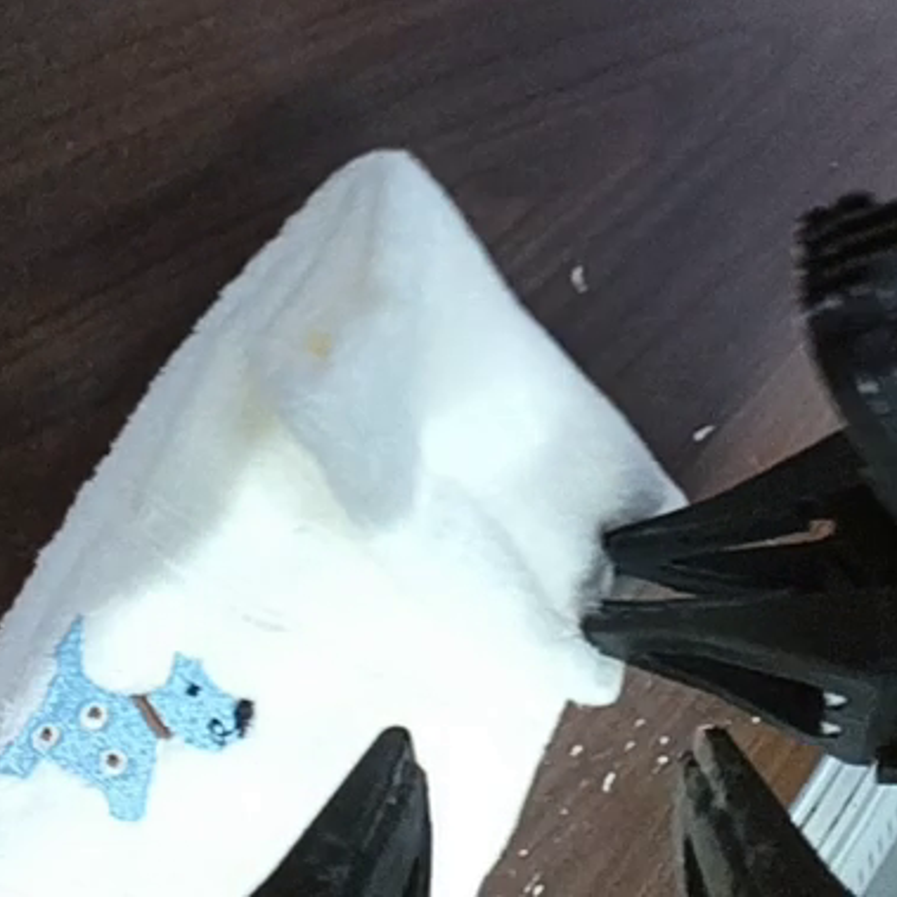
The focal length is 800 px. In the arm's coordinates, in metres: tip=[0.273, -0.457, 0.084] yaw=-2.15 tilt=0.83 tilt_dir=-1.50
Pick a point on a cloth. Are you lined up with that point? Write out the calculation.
Cloth: at (327, 543)
Where the gripper would land if it went straight down: (322, 634)
Error right in the image ≈ 0.001 m
Error up in the image ≈ 0.019 m
Image right, in the arm's axes = (cos(yaw), sin(yaw)) = (cos(-2.15), sin(-2.15)) = (-0.547, -0.837)
Image up, in the arm's axes = (-sin(yaw), cos(yaw)) = (0.837, -0.547)
Move = error right × image right + error up × image up = 0.001 × (-0.547, -0.837) + 0.019 × (0.837, -0.547) = (0.015, -0.011) m
New position = tip + move = (0.273, -0.457) + (0.015, -0.011) = (0.288, -0.468) m
Distance to move = √(0.015² + (-0.011)²) = 0.019 m
Lined up (within 0.02 m)? 0.019 < 0.02, so yes
